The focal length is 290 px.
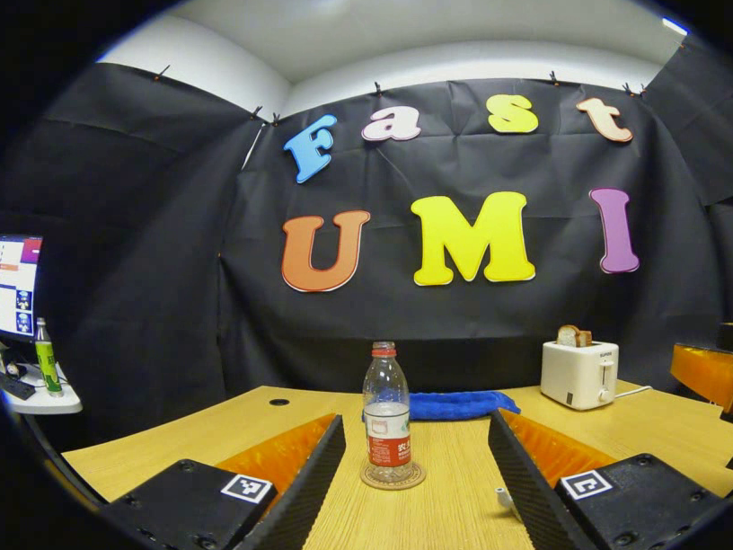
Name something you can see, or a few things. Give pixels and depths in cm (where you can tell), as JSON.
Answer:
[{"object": "round coaster", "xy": [417, 475], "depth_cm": 28.3}, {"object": "table", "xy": [422, 545]}, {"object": "water bottle", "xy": [387, 414]}]

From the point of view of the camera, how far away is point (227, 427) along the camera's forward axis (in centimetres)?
44.3

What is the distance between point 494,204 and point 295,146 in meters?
0.838

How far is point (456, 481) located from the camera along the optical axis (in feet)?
0.850

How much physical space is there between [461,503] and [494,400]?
355mm

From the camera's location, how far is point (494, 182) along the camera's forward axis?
31.86 inches

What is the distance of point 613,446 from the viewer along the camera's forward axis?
23.2 cm

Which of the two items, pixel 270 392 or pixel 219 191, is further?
pixel 219 191

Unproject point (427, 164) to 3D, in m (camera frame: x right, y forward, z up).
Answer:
(0.181, 0.860, 0.411)

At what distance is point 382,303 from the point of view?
796mm

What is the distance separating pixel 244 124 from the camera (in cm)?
108.3

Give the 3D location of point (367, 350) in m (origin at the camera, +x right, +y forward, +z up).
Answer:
(0.000, 0.779, -0.237)

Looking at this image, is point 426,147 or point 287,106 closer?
point 426,147

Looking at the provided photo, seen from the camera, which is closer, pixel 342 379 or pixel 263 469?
pixel 263 469

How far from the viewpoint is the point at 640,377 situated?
48.3 cm

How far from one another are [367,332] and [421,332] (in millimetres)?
150

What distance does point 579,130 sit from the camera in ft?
2.415

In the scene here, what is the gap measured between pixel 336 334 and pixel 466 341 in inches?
14.42
